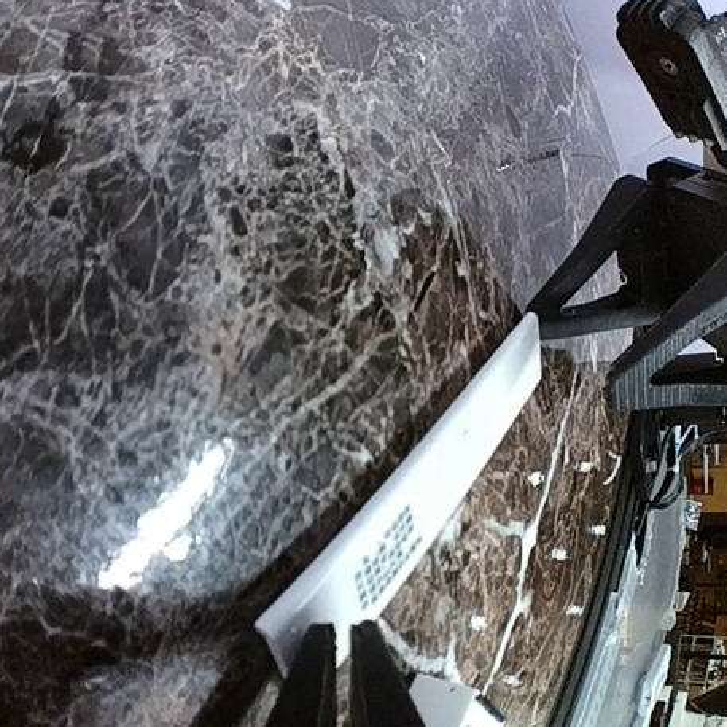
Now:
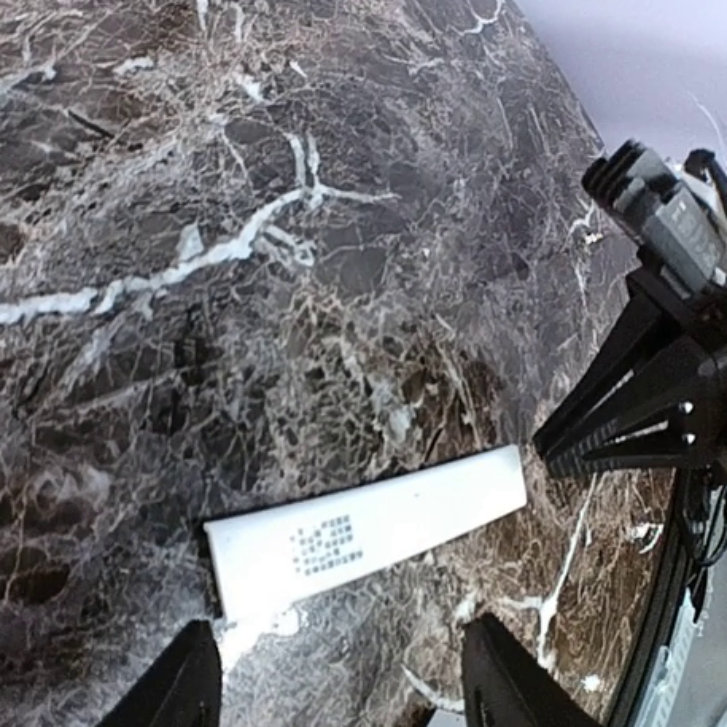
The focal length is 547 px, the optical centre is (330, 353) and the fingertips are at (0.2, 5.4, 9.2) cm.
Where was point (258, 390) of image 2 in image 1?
[193, 138]
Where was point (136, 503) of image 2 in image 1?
out of view
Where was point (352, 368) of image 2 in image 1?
[330, 153]
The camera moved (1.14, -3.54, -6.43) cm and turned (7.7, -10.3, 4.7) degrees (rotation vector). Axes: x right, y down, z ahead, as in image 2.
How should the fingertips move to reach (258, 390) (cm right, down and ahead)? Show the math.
Same point in image 1: (193, 138)
Lens distortion: large, but it has little effect on this depth
Without the rotation = (193, 138) rotated by (-7.7, 10.3, -4.7) degrees = (285, 231)
Parallax in y = 231 − 390 = -159 px
Pixels from centre = 231 − 353 = -122 px
Depth = (focal length × move down − pixels from centre × move ahead) ÷ parallax = (547 × (-3.54) − (-122) × (-6.43)) ÷ (-159) = (-1936.38 − 784.46) ÷ (-159) = -2720.84 ÷ (-159) = 17.1 cm
Right of the camera = (x − centre x) × depth ÷ focal length = (258 − 330) × 17.1 ÷ 547 = -2.3 cm
Down from the camera = (y − centre y) × depth ÷ focal length = (390 − 353) × 17.1 ÷ 547 = 1.2 cm
Offset = (right, down, depth) − fingertips = (-2.3, 1.2, 17.1) − (0.2, 5.4, 9.2) = (-2.5, -4.2, 7.9) cm
Between the fingers? no
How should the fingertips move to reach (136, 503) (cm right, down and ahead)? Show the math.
Same point in image 1: out of view, so can't triangulate
Depth by eye ≈ 13.1 cm
Right of the camera ≈ -5.0 cm
Down from the camera ≈ 3.8 cm
Offset = (right, down, depth) − fingertips = (-5.0, 3.8, 13.1) − (0.2, 5.4, 9.2) = (-5.2, -1.6, 3.9) cm
Between the fingers? no
